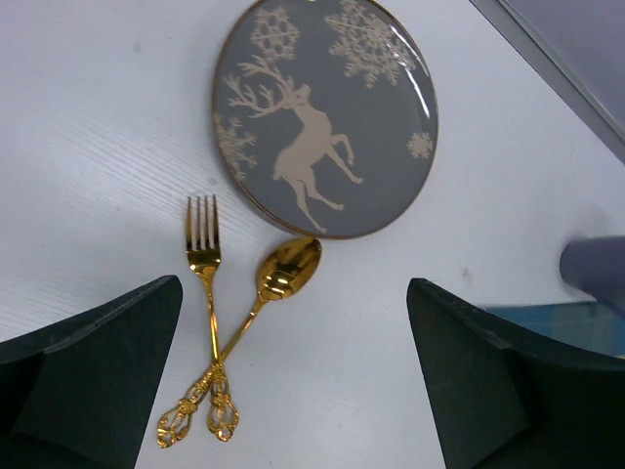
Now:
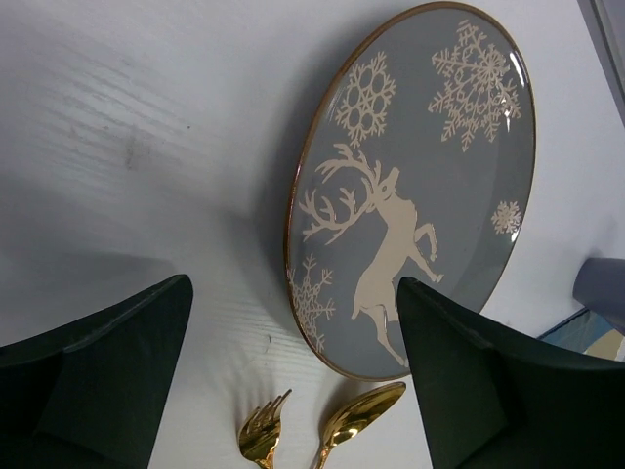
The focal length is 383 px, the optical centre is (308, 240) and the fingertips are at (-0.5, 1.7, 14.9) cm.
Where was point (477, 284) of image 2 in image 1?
[397, 193]
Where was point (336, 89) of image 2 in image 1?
[246, 18]
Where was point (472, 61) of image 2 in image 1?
[360, 24]
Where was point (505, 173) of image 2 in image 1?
[412, 110]
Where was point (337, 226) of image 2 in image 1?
[259, 108]
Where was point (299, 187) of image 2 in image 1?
[223, 66]
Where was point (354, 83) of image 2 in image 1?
[262, 21]
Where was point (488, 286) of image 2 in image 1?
[409, 199]
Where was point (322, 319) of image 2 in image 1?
[245, 164]
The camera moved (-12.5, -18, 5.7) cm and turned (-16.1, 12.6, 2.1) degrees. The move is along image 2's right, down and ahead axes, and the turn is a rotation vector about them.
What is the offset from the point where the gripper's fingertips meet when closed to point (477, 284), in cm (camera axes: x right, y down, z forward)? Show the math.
In image 1: (397, 193)
Lens distortion: small
With the camera's turn undone = (397, 193) rotated by (16.1, -12.6, -2.1) degrees = (310, 77)
Shift in y = 77 - 284 = -207 px
Pixels from centre = 77 - 240 = -163 px
Depth = (focal length * move down - pixels from centre * move ahead) / shift = (383 * (-18) - (-163) * 5.7) / (-207) = (-6894 - (-929.1)) / (-207) = -5964.9 / (-207) = 28.8 cm
Right of the camera = (x - centre x) * depth / focal length = (477 - 308) * 28.8 / 383 = 12.7 cm
Down from the camera = (y - centre y) * depth / focal length = (284 - 240) * 28.8 / 383 = 3.3 cm
Offset = (right, down, depth) - fingertips = (12.7, 3.3, 28.8) - (-0.5, 1.7, 14.9) = (13.2, 1.6, 13.9) cm
Between the fingers? no
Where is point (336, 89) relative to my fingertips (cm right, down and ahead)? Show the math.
In image 1: (246, 18)
Lens distortion: small
With the camera's turn undone = (246, 18) rotated by (16.1, -12.6, -2.1) degrees = (111, -182)
Shift in y = -182 - 89 = -271 px
Pixels from centre = -182 - 240 = -422 px
Depth = (focal length * move down - pixels from centre * move ahead) / shift = (383 * (-18) - (-422) * 5.7) / (-271) = (-6894 - (-2405.4)) / (-271) = -4488.6 / (-271) = 16.6 cm
Right of the camera = (x - centre x) * depth / focal length = (336 - 308) * 16.6 / 383 = 1.2 cm
Down from the camera = (y - centre y) * depth / focal length = (89 - 240) * 16.6 / 383 = -6.5 cm
Offset = (right, down, depth) - fingertips = (1.2, -6.5, 16.6) - (-0.5, 1.7, 14.9) = (1.7, -8.2, 1.7) cm
Between the fingers? no
